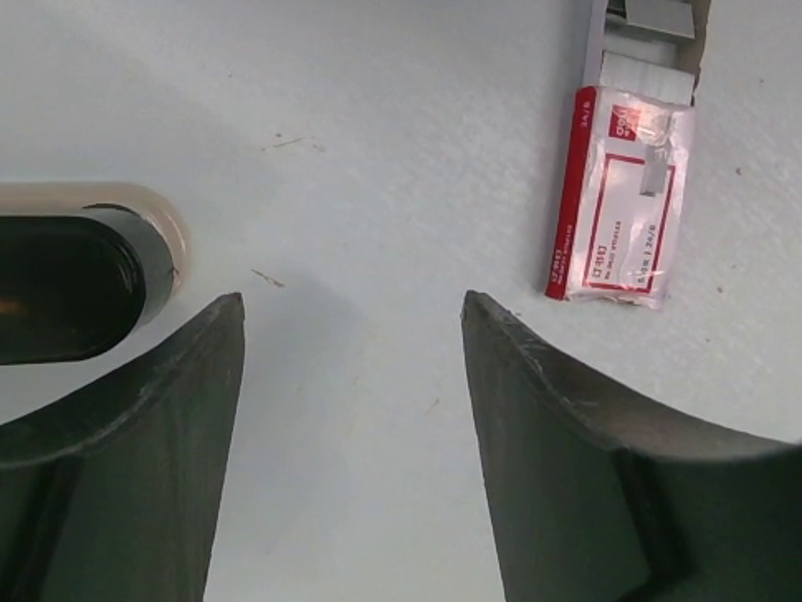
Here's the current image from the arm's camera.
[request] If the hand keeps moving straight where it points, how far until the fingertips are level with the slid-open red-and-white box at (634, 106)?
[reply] That'd be 0.075 meters.
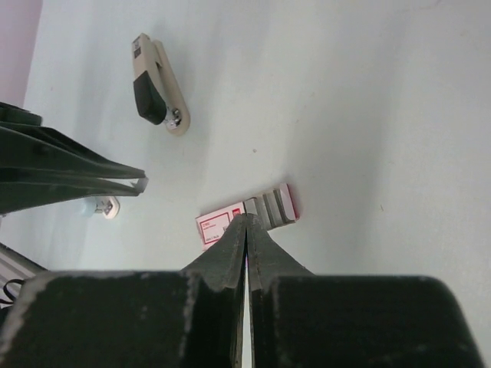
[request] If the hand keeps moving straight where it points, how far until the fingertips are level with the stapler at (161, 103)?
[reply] That'd be 0.220 meters.
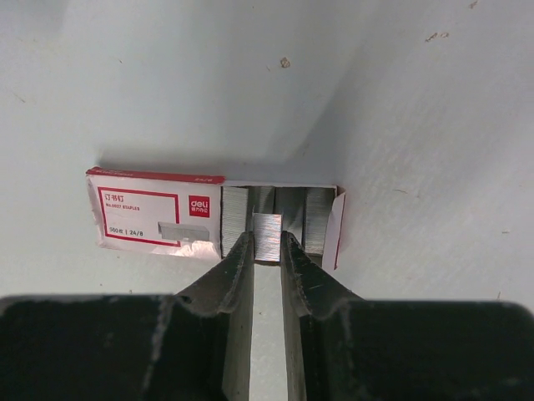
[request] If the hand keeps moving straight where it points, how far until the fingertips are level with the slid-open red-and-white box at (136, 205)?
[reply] That'd be 0.017 meters.
